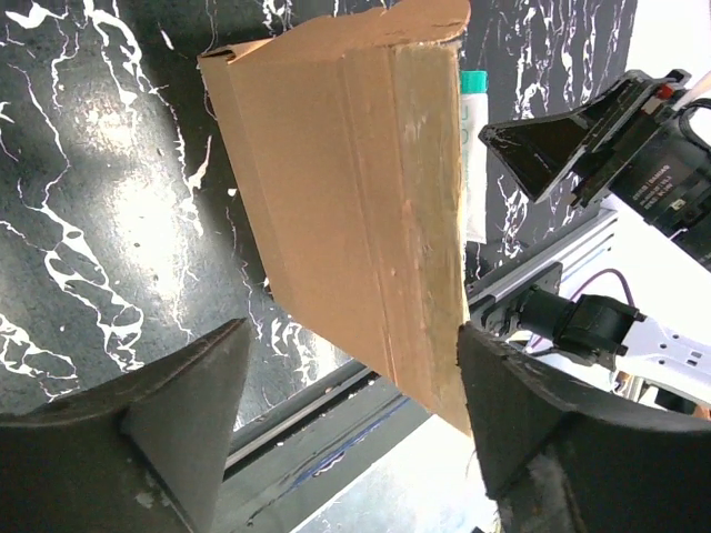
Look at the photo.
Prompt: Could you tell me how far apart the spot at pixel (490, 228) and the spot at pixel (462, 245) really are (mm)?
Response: ~383 mm

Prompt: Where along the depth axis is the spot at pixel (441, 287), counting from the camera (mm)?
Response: ~171 mm

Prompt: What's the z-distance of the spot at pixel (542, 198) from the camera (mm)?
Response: ~325 mm

